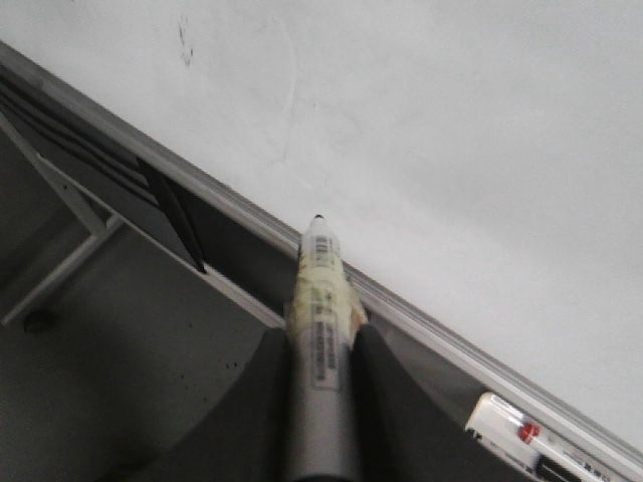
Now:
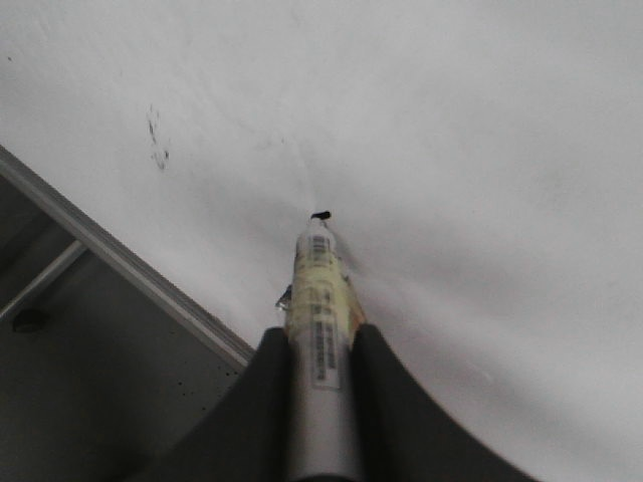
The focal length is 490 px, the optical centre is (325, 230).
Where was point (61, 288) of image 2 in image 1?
[70, 290]
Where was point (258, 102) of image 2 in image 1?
out of view
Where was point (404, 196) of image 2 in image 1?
[354, 42]
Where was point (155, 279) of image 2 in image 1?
[179, 164]
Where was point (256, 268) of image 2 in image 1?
[257, 131]
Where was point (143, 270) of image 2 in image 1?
[170, 158]
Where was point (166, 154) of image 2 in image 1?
[191, 52]
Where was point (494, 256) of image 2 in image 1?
[412, 72]
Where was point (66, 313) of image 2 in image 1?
[75, 313]
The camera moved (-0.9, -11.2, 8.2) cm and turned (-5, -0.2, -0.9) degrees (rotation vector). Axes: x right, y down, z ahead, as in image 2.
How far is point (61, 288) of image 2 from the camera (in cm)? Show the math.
Same point in image 1: (70, 290)
Lens distortion: small
With the camera's turn undone = (70, 290) rotated by (5, 0.2, 0.9) degrees = (73, 243)
Shift in y = 243 - 288 = -45 px
Pixels from centre = 243 - 230 = 13 px
Depth = (focal length * move down - pixels from centre * move ahead) / shift = (490 * (-11.2) - 13 * 8.2) / (-45) = (-5488 - 106.6) / (-45) = -5594.6 / (-45) = 124.3 cm
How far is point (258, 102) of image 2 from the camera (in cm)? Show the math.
Same point in image 1: out of view, so can't triangulate
Estimated depth: about 19.4 cm
